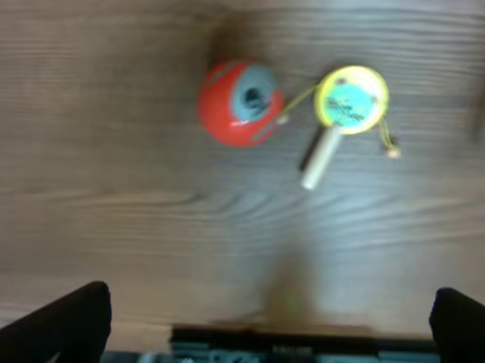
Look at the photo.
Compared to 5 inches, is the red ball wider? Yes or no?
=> no
